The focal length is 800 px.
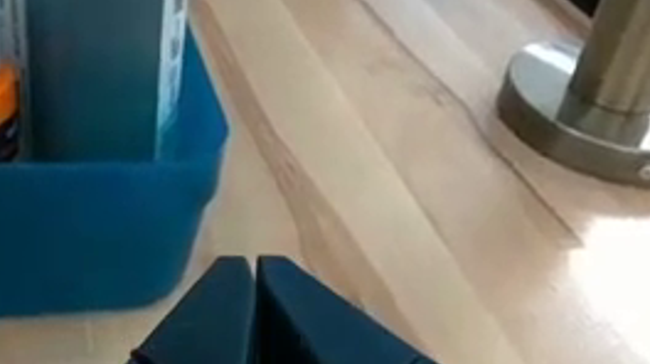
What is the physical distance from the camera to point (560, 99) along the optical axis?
0.389m

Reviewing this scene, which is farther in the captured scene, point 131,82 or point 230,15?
point 230,15

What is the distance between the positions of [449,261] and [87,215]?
0.478ft

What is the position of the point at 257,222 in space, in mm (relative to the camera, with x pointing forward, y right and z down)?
(309, -27, 15)

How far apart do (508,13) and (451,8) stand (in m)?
0.034

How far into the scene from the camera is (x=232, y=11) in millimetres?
444

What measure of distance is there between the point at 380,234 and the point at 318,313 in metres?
0.231

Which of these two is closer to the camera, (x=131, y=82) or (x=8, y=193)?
(x=8, y=193)

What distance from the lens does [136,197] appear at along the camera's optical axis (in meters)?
0.223

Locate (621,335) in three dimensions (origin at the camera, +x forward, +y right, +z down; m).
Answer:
(0.300, 0.101, 0.053)

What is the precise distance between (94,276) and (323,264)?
8.9 cm

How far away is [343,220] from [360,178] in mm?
30

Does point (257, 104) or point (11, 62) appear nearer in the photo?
point (11, 62)

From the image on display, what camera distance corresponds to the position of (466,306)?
0.296 m

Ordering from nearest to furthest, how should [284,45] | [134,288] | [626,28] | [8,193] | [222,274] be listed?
[222,274] → [8,193] → [134,288] → [626,28] → [284,45]

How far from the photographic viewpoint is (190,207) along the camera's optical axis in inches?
9.32

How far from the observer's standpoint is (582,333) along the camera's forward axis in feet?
0.974

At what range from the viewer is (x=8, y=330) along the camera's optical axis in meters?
0.245

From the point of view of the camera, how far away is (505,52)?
45.9cm

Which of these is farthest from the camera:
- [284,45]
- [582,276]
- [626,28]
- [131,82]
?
[284,45]

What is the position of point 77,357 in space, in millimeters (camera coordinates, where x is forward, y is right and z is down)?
(244, -78, 55)

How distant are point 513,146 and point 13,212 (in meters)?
0.243

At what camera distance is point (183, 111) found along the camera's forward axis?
25.7 cm
